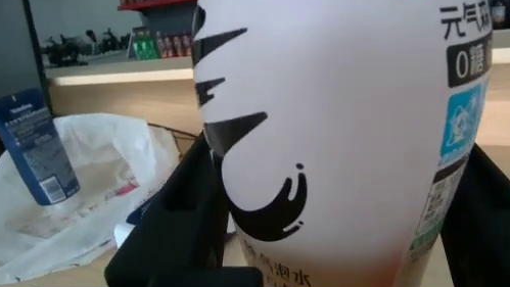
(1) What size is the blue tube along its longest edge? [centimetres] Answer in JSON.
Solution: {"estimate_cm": 17.8}
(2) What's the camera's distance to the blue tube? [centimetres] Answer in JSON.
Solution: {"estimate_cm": 50.2}
